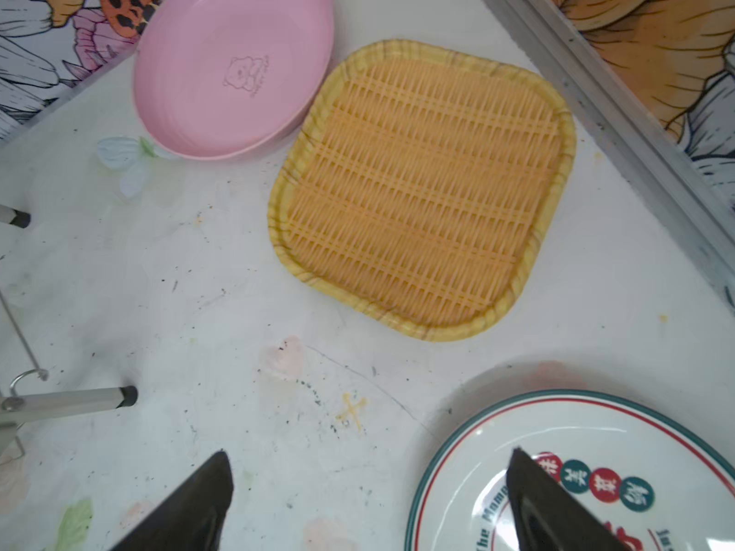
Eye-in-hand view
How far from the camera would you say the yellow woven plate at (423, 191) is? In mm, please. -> 232 mm.
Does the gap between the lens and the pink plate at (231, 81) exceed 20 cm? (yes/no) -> Yes.
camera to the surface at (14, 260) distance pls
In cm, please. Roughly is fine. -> 32 cm.
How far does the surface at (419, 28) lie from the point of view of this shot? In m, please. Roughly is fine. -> 0.28 m.
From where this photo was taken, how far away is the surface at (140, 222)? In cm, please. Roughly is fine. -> 30 cm.
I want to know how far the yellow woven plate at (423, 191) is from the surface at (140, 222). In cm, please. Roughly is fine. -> 27 cm.
